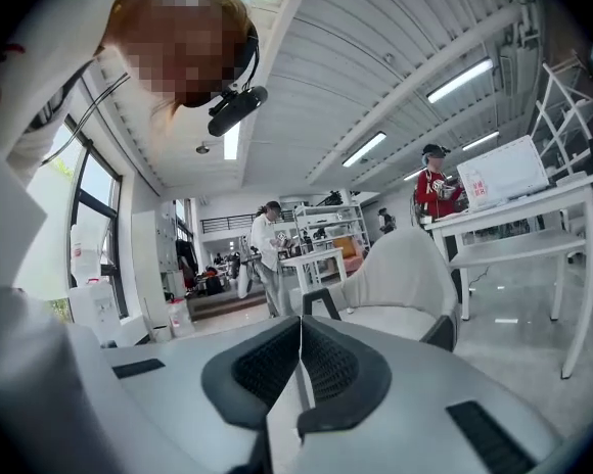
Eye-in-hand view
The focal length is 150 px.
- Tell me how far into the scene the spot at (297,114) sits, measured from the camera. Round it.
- 206 centimetres
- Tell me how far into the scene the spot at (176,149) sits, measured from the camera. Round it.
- 204 centimetres
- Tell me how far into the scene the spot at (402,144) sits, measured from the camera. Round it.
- 306 centimetres
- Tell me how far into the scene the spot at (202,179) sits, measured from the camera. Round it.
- 312 centimetres
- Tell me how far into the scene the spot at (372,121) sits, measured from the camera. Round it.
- 210 centimetres
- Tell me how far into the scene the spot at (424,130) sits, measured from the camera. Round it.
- 248 centimetres
